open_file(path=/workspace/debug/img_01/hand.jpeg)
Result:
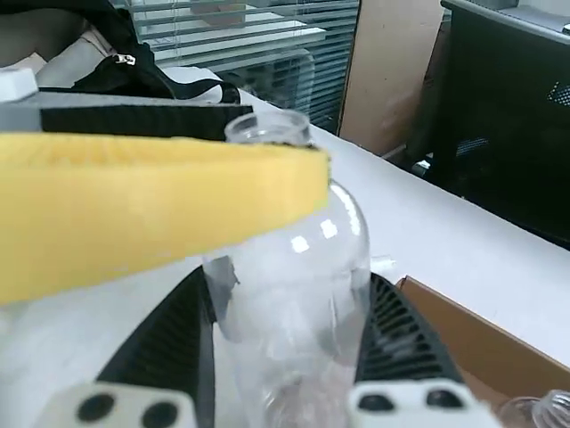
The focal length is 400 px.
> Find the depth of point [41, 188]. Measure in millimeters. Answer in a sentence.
I'd estimate 60 mm.
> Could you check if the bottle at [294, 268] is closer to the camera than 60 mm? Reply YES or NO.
NO.
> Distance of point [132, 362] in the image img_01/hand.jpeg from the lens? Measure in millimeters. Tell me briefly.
About 85 mm from the camera.
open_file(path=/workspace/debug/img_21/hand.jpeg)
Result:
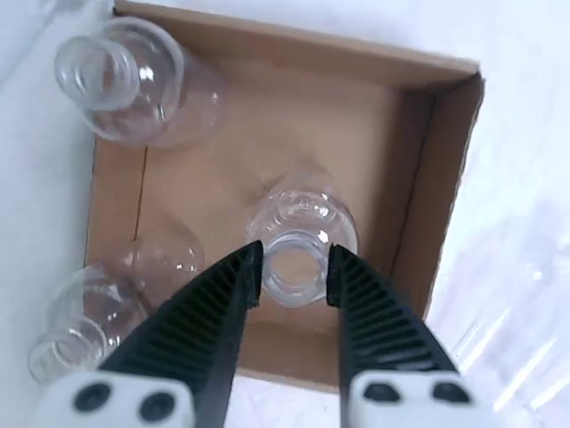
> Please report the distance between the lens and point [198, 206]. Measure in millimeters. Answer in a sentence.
I'd say 235 mm.
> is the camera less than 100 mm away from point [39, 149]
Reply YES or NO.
NO.
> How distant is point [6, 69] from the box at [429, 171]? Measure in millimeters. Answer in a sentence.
My estimate is 245 mm.
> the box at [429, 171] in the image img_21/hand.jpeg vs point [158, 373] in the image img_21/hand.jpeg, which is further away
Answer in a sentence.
The box at [429, 171] in the image img_21/hand.jpeg is further away.
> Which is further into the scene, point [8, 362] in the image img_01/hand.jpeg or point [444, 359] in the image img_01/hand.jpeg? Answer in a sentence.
That would be point [8, 362] in the image img_01/hand.jpeg.
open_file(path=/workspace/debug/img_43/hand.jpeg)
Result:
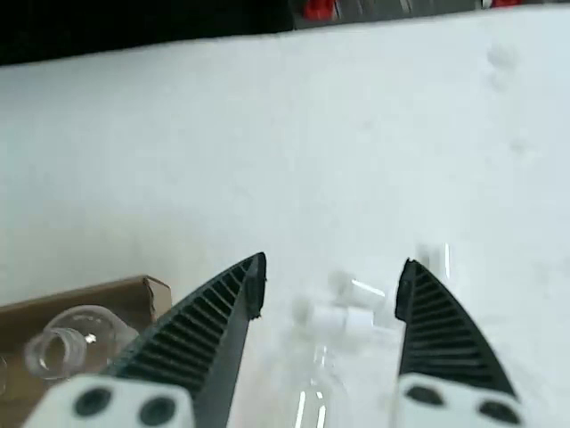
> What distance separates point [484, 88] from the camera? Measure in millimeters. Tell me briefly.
About 374 mm from the camera.
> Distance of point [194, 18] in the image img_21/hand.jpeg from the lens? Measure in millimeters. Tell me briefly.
Roughly 170 mm.
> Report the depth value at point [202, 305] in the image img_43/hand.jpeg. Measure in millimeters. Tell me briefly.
Roughly 107 mm.
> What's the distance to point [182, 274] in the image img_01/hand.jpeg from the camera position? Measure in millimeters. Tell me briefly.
377 mm or so.
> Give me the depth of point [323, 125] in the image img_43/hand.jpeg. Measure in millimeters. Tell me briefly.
Roughly 355 mm.
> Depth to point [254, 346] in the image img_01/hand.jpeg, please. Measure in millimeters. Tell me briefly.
117 mm from the camera.
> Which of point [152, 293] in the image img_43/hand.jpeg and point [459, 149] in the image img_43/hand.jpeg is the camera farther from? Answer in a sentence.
I think point [459, 149] in the image img_43/hand.jpeg.
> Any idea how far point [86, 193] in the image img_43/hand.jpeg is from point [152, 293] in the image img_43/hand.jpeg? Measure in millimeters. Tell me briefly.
Roughly 134 mm in a straight line.
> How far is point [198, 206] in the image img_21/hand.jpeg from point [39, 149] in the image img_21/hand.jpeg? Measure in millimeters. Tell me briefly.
Approximately 99 mm.
